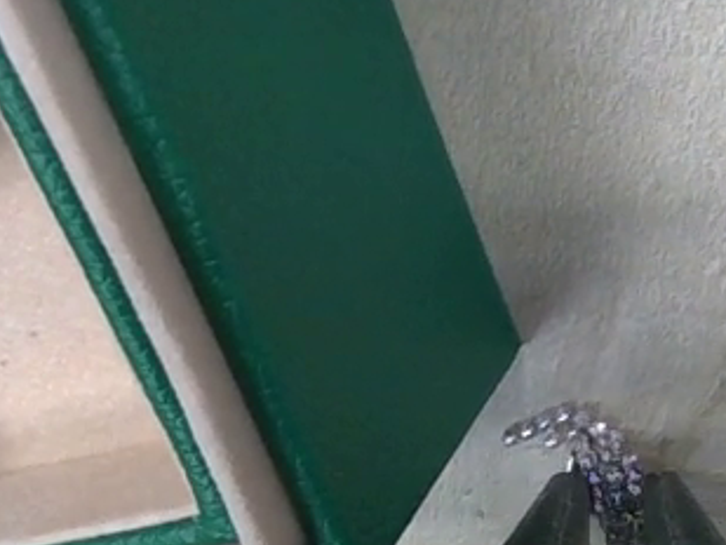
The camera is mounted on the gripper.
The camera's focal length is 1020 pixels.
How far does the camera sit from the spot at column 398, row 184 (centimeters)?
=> roughly 12.3 centimeters
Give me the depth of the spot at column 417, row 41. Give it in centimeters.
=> roughly 13.6 centimeters
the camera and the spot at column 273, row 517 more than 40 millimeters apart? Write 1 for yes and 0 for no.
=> 1
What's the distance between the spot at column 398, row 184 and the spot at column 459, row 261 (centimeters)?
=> roughly 1.5 centimeters
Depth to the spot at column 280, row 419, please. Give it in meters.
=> roughly 0.091 meters
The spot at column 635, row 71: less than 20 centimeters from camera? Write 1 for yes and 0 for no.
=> 1
